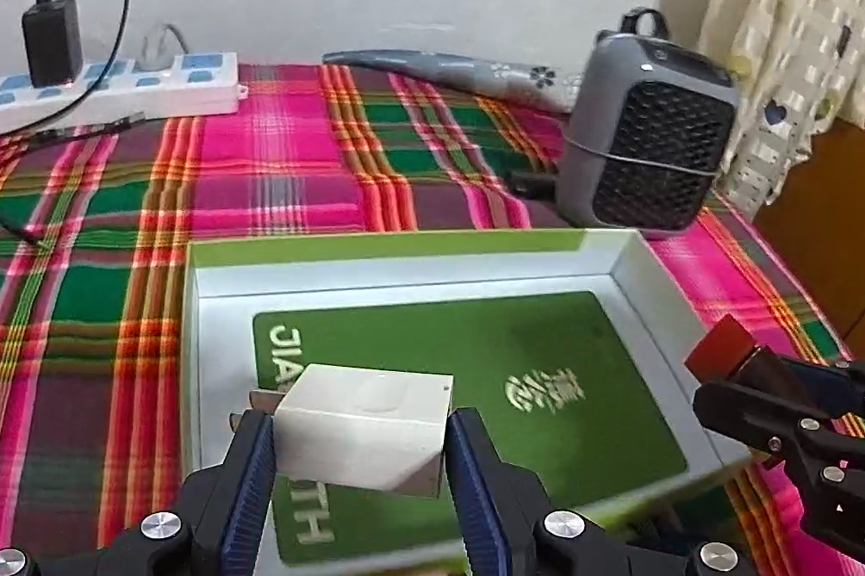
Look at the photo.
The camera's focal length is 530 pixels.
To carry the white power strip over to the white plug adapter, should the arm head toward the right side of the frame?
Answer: yes
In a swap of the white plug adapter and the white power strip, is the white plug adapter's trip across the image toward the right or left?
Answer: left
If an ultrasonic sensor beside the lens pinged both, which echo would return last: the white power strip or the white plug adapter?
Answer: the white power strip
